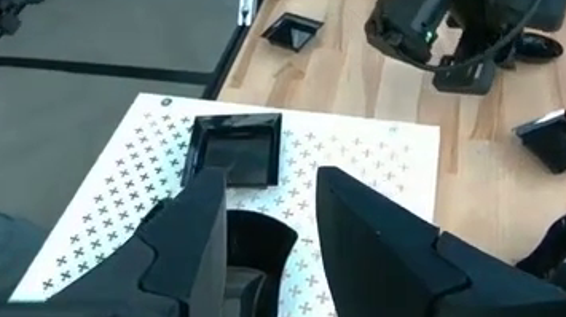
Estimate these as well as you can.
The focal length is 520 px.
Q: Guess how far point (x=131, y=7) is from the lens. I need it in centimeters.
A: Around 246.9 centimeters.
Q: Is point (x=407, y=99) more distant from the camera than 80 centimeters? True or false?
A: False
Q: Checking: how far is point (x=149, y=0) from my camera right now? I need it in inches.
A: Estimated at 98.3 inches.
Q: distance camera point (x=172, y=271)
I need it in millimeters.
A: It's roughly 64 millimeters from the lens.
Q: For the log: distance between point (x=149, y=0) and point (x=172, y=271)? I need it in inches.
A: roughly 104.2 inches
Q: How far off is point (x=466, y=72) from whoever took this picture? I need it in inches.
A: About 20.1 inches from the camera.
